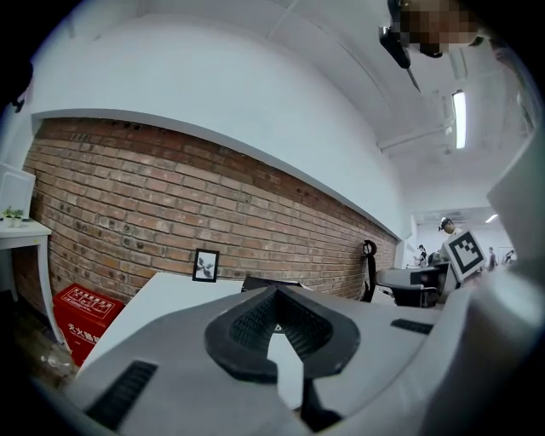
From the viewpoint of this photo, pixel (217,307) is 69 millimeters away.
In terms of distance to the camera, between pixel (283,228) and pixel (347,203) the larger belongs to pixel (347,203).
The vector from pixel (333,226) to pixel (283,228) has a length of 518 millimeters.
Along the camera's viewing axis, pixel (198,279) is 507 millimeters out.
